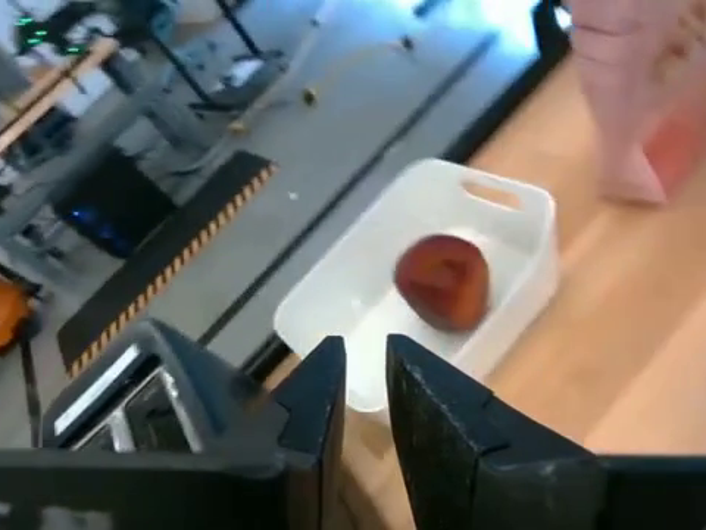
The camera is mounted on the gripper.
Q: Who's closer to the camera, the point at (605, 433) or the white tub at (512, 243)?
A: point at (605, 433)
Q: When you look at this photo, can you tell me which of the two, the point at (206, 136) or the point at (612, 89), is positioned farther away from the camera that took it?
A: point at (206, 136)
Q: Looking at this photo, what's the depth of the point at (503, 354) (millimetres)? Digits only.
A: 352
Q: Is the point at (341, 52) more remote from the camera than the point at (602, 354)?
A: yes
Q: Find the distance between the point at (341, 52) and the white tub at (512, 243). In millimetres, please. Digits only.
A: 2667
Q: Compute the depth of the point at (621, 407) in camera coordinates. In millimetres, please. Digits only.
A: 310
